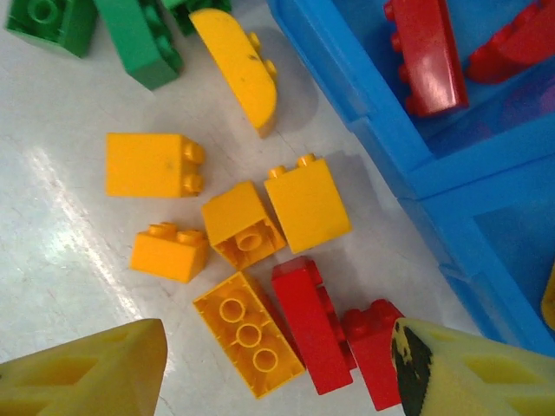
Along the approach direction, how far is the red lego @ (x=307, y=307) past the fingertips in cm?
Answer: I'd say 6.2 centimeters.
5 centimeters forward along the gripper axis — would that still leave it short of the yellow brick @ (x=147, y=165)?
Answer: yes
how far away is the blue tray @ (x=432, y=160) from the camera in this shot
Use cm.
Answer: About 13.1 centimeters from the camera.
Does reaching the red lego @ (x=307, y=307) mean moving the hand left or right?
Answer: Right, I think.
Check the wrist cam and decide if the hand goes up or down to aim at the blue tray @ (x=432, y=160).
Answer: Shift up.
